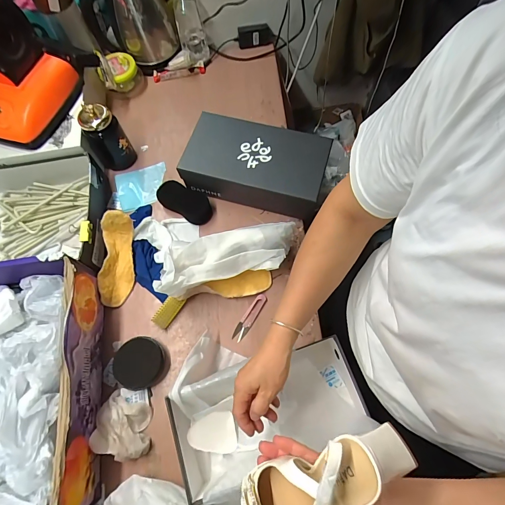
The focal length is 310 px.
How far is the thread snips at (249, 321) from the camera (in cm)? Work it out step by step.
Opposite edges: (264, 294), (233, 339)
Actual size: about 11.0 cm
Size in the image = sqrt((264 - 233)^2 + (339 - 294)^2) = 55 px
Depth = focal length * actual size / size in the image = 310 * 11.0 / 55 = 62.0 cm
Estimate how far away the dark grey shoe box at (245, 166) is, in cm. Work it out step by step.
Opposite edges: (185, 147), (322, 181)
Actual size: about 31.5 cm
Size in the image = sqrt((322 - 185)^2 + (181 - 147)^2) = 141 px
Depth = focal length * actual size / size in the image = 310 * 31.5 / 141 = 69.3 cm
